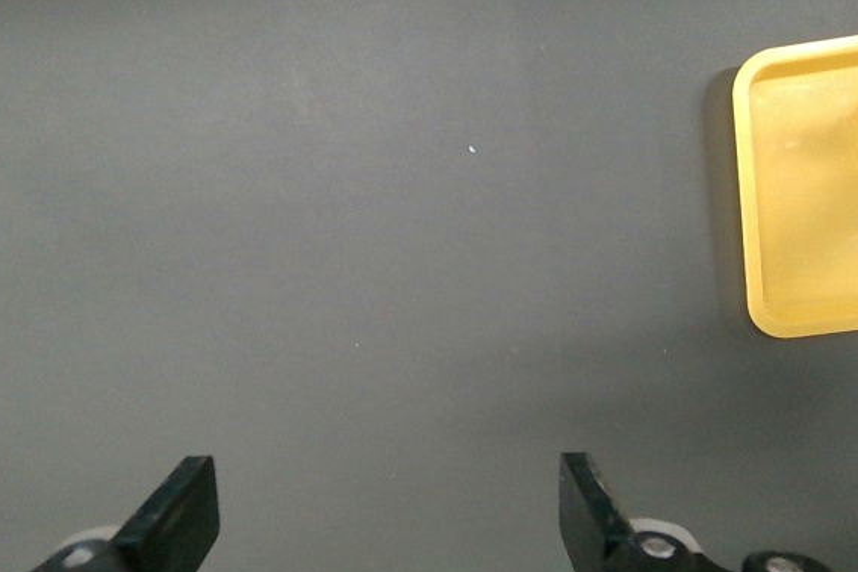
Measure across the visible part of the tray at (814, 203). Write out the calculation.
Real size ≈ 26.4 cm
Edges: (819, 41), (819, 332)
Size in the image = 332 − 41 = 291 px
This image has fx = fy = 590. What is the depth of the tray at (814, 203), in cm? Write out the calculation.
Depth = focal length × real size / size in the image = 590 × 26.4 / 291 = 53.5 cm
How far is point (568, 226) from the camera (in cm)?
57.2
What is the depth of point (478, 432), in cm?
61.5
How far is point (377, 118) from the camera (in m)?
0.565
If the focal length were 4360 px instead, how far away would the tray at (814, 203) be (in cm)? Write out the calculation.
Depth = focal length × real size / size in the image = 4360 × 26.4 / 291 = 395.5 cm
